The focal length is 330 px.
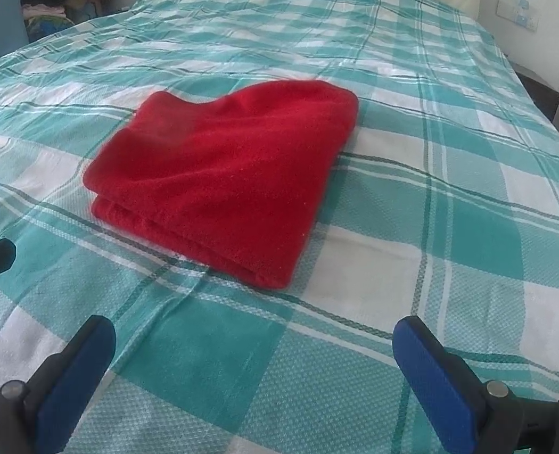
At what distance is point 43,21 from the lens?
4.373 ft

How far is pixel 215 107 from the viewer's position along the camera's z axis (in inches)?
13.99

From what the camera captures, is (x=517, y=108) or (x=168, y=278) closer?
(x=168, y=278)

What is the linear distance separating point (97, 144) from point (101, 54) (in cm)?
50.1

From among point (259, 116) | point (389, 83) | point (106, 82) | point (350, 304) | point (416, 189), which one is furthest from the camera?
point (389, 83)

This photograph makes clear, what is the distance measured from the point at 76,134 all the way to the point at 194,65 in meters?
0.276

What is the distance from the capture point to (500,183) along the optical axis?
0.980 ft

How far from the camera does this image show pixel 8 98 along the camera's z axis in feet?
1.510

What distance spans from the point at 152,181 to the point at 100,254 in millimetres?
68

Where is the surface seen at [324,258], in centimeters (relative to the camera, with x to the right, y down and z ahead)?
(3.2, 2.3, 23.3)

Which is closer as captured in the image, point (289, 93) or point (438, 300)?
point (438, 300)

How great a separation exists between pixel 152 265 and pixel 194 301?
4.6cm

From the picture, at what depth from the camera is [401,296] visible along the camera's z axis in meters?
0.211

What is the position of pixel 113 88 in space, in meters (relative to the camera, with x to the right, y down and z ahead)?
(-0.258, -0.219, 0.435)

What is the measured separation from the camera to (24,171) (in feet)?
0.968

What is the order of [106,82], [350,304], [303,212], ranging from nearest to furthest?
[350,304] → [303,212] → [106,82]

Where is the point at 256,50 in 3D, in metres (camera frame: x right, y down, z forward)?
(-0.044, -0.382, 0.637)

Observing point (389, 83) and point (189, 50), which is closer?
point (389, 83)

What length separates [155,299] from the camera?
0.194 meters

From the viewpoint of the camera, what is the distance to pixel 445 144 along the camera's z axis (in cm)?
35.1

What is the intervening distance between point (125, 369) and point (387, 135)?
33.9 cm

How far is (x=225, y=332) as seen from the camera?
181mm

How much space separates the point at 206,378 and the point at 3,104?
660 mm
